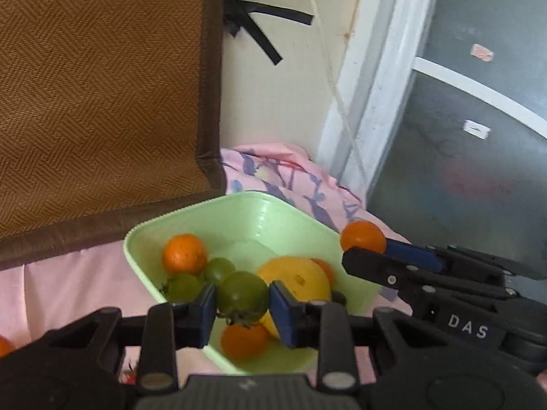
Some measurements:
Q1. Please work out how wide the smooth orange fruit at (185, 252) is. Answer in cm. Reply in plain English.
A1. I'd estimate 3.9 cm.

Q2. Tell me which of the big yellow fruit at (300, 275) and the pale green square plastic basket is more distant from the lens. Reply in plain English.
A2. The pale green square plastic basket is the more distant one.

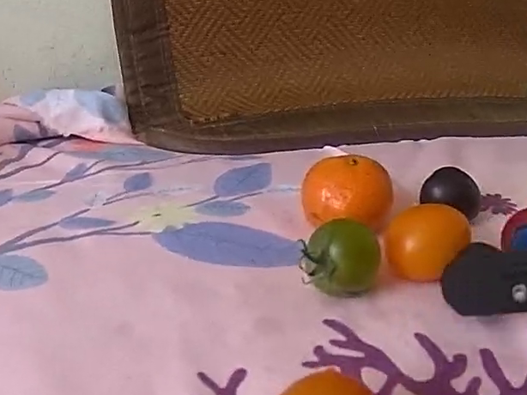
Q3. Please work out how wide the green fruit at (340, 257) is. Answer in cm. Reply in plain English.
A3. I'd estimate 2.8 cm.

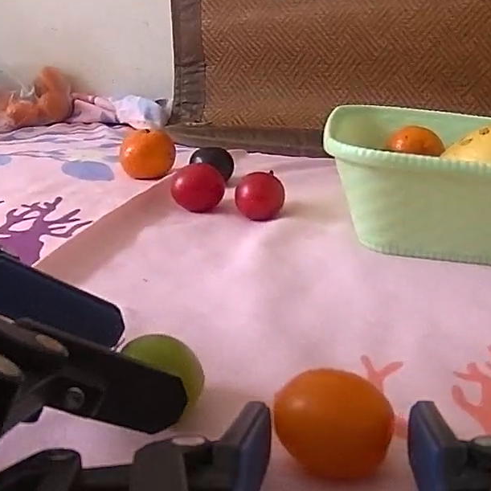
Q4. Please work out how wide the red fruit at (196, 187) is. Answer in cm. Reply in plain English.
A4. I'd estimate 2.9 cm.

